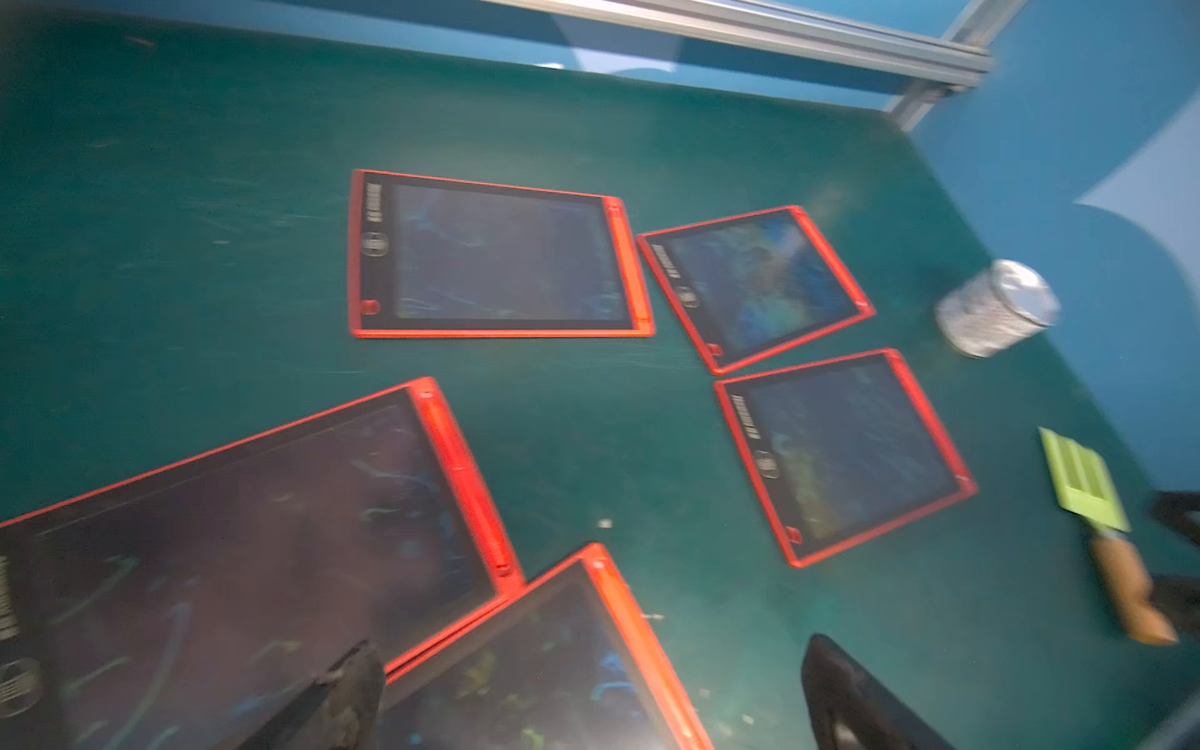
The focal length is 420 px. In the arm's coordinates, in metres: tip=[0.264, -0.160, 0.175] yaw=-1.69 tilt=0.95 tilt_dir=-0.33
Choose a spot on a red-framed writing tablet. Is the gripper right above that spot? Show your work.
Red-framed writing tablet: pixel (189, 587)
Spot straight below the gripper: (514, 633)
Gap right in the picture ~ -0.161 m
Gap up in the picture ~ 0.020 m
Picture right, in the arm's axes = (cos(yaw), sin(yaw)) = (cos(-1.69), sin(-1.69)) = (-0.119, -0.993)
Picture up, in the arm's axes = (-sin(yaw), cos(yaw)) = (0.993, -0.119)
Move = gap right * picture right + gap up * picture up = -0.161 * (-0.119, -0.993) + 0.020 * (0.993, -0.119) = (0.039, 0.157) m
Target = tip + move = (0.264, -0.160) + (0.039, 0.157) = (0.303, -0.003) m
Length of the move = sqrt(0.039**2 + 0.157**2) = 0.162 m
Lined up (within 0.02 m)? 0.162 >= 0.02, so no
